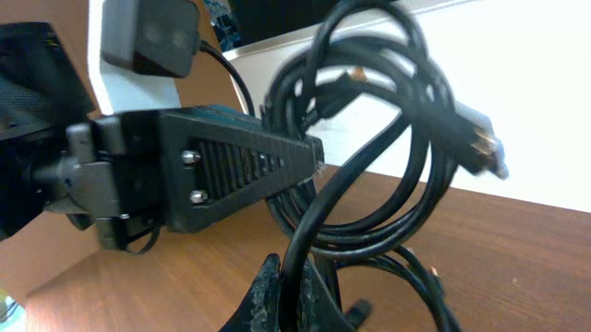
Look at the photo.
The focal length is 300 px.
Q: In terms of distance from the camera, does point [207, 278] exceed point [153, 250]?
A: No
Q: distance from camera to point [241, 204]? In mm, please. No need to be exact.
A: 150 mm
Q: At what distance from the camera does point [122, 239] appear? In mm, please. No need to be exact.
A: 144 mm
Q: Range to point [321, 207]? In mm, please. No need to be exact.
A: 92 mm
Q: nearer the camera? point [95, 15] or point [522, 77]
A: Point [95, 15]
